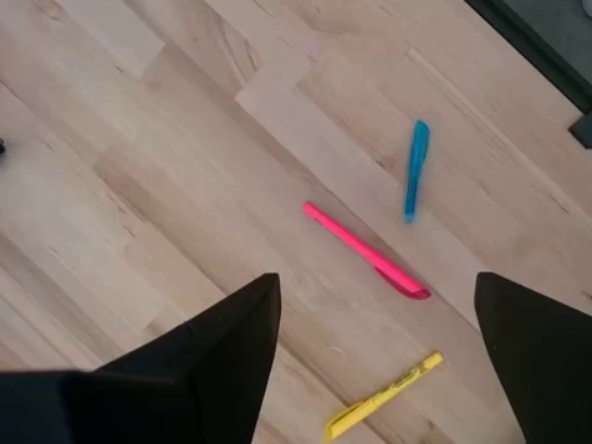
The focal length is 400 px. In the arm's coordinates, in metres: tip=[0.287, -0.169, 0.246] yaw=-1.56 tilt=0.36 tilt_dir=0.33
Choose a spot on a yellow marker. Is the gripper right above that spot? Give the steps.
Yellow marker: at (382, 394)
Spot straight below the gripper: (391, 242)
Error right in the image ≈ -0.009 m
Error up in the image ≈ -0.142 m
Image right, in the arm's axes = (cos(yaw), sin(yaw)) = (cos(-1.56), sin(-1.56)) = (0.011, -1.000)
Image up, in the arm's axes = (-sin(yaw), cos(yaw)) = (1.000, 0.011)
Move = error right × image right + error up × image up = -0.009 × (0.011, -1.000) + (-0.142) × (1.000, 0.011) = (-0.142, 0.007) m
Goal = tip + move = (0.287, -0.169) + (-0.142, 0.007) = (0.145, -0.162) m
Distance to move = √((-0.142)² + 0.007²) = 0.142 m
Lined up (within 0.02 m)? 0.142 ≥ 0.02, so no
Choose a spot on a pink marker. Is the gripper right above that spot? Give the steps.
Pink marker: at (367, 253)
Spot straight below the gripper: (391, 242)
Error right in the image ≈ -0.021 m
Error up in the image ≈ -0.010 m
Image right, in the arm's axes = (cos(yaw), sin(yaw)) = (cos(-1.56), sin(-1.56)) = (0.011, -1.000)
Image up, in the arm's axes = (-sin(yaw), cos(yaw)) = (1.000, 0.011)
Move = error right × image right + error up × image up = -0.021 × (0.011, -1.000) + (-0.010) × (1.000, 0.011) = (-0.010, 0.021) m
Goal = tip + move = (0.287, -0.169) + (-0.010, 0.021) = (0.277, -0.148) m
Distance to move = √((-0.010)² + 0.021²) = 0.023 m
Lined up (within 0.02 m)? 0.023 ≥ 0.02, so no
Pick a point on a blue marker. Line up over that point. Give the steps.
Blue marker: at (416, 168)
Spot straight below the gripper: (391, 242)
Error right in the image ≈ 0.022 m
Error up in the image ≈ 0.065 m
Image right, in the arm's axes = (cos(yaw), sin(yaw)) = (cos(-1.56), sin(-1.56)) = (0.011, -1.000)
Image up, in the arm's axes = (-sin(yaw), cos(yaw)) = (1.000, 0.011)
Move = error right × image right + error up × image up = 0.022 × (0.011, -1.000) + 0.065 × (1.000, 0.011) = (0.065, -0.021) m
Goal = tip + move = (0.287, -0.169) + (0.065, -0.021) = (0.352, -0.190) m
Distance to move = √(0.065² + (-0.021)²) = 0.068 m
Lined up before the move (within 0.02 m)? 0.068 ≥ 0.02, so no
